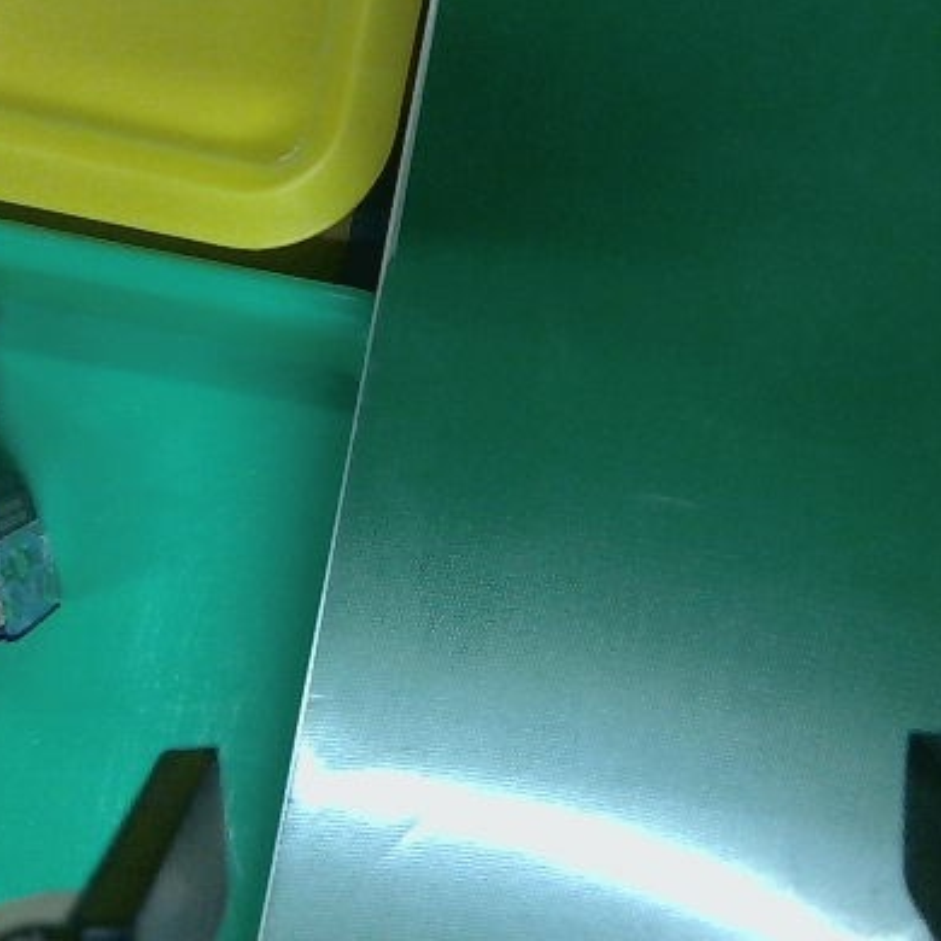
Is the yellow tray @ 126,6 less than 13 centimeters from where the fingers end? (yes/no) -> No.
how far is the green tray @ 170,392 in front of gripper along the direction its pointing
[cm] Roughly is fine. Answer in a sentence. -> To be level with the green tray @ 170,392, the gripper must still advance 15 centimeters.
What is the two-direction offset between the gripper axis and the green tray @ 170,392? [cm] Roughly is fine. Answer in a sentence. -> To aim the arm at the green tray @ 170,392, jog it 9 centimeters to the left and 3 centimeters up.
